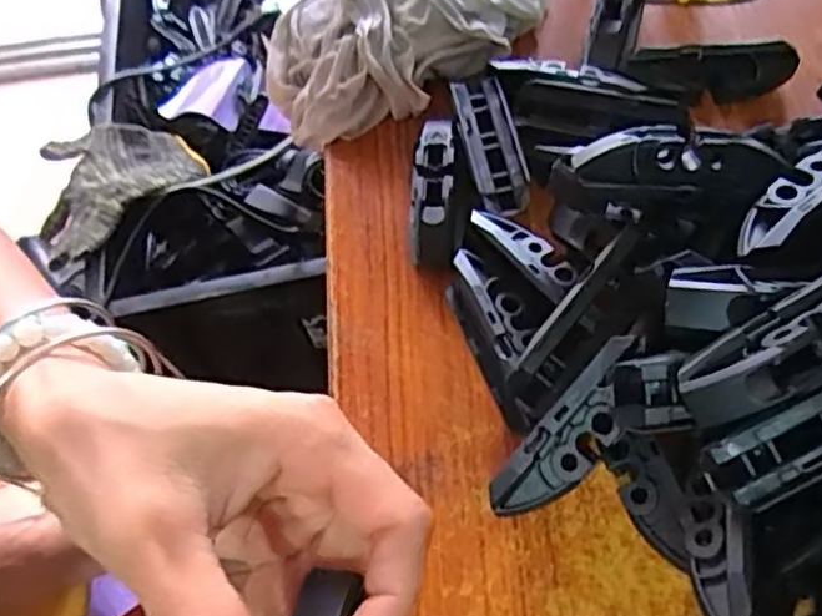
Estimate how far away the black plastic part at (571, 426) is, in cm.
23.2
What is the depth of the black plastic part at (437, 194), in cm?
30.6
